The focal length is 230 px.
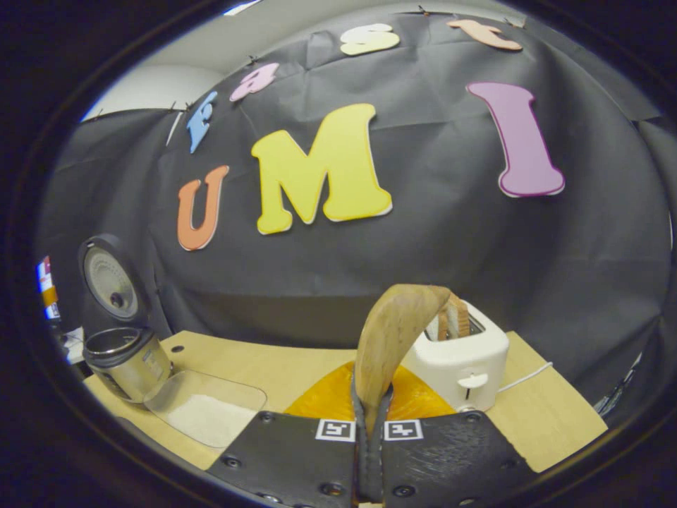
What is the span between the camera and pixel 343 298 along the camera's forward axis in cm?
51.0

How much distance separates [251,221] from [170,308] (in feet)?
2.511

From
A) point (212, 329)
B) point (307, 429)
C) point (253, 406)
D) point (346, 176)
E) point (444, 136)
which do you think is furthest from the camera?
point (212, 329)

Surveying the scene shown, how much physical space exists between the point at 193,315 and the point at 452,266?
3.115 feet

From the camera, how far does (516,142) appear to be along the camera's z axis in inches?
11.92

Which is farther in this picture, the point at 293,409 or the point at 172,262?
the point at 172,262

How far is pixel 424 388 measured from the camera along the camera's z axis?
8.9 centimetres

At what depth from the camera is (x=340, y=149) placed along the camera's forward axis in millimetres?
475

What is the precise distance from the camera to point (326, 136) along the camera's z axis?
1.598ft

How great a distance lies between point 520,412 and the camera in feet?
0.600

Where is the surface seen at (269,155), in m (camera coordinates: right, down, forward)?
(-0.191, -0.304, 0.560)

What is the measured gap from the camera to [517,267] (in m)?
0.367

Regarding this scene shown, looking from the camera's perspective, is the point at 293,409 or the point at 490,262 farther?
the point at 490,262

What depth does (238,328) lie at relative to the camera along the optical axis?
680mm

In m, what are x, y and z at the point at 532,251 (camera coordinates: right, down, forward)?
(0.384, -0.018, 0.345)

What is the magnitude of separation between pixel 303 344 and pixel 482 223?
0.556 m

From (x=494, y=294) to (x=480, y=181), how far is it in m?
0.264

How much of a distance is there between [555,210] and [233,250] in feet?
2.660

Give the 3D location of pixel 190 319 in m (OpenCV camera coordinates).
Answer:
(-0.655, 0.292, 0.814)

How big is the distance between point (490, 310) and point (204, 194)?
94.0 centimetres

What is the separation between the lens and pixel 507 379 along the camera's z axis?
0.272 metres

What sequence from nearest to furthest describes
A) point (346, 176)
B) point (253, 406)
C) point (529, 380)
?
point (529, 380), point (253, 406), point (346, 176)

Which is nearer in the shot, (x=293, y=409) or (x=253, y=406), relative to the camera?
(x=293, y=409)
